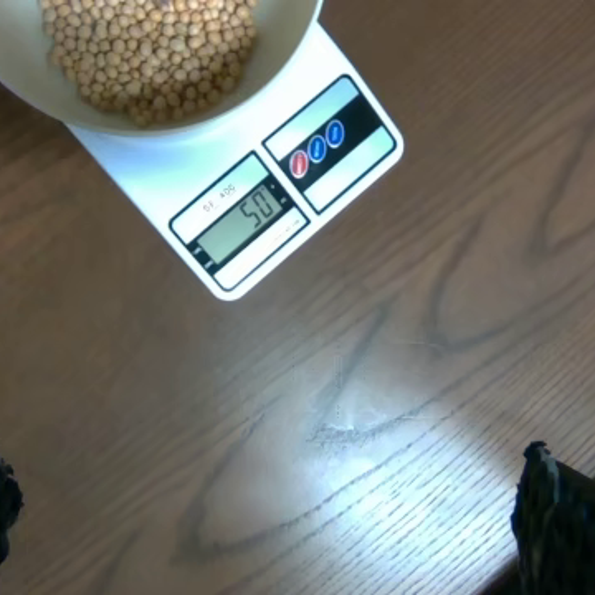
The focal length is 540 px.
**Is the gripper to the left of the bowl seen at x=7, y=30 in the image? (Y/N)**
N.

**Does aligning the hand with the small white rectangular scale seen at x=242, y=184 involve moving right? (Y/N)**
N.

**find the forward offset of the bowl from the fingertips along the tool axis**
Approximately 21.0 centimeters.

